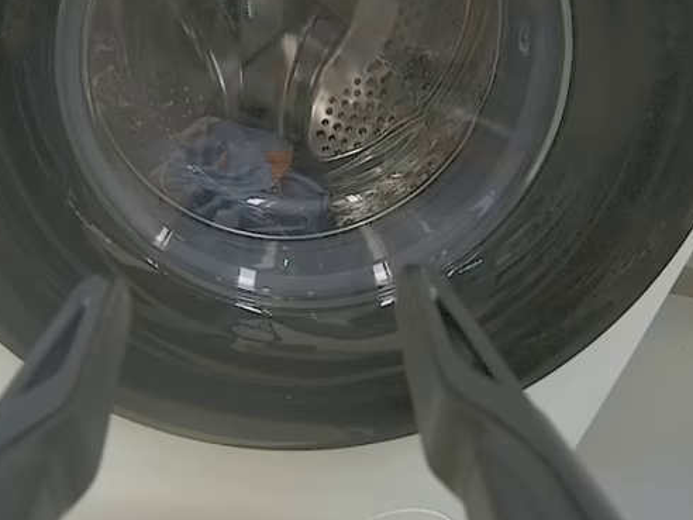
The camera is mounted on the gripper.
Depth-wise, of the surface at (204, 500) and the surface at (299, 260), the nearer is the surface at (299, 260).
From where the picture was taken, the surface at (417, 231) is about 459 millimeters away.
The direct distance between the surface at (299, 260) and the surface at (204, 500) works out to 209 millimeters.
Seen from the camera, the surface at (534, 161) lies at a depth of 416 millimeters.
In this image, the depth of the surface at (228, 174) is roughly 428 millimeters.
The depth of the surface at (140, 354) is 409 millimeters.
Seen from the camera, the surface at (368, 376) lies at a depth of 446 millimeters.
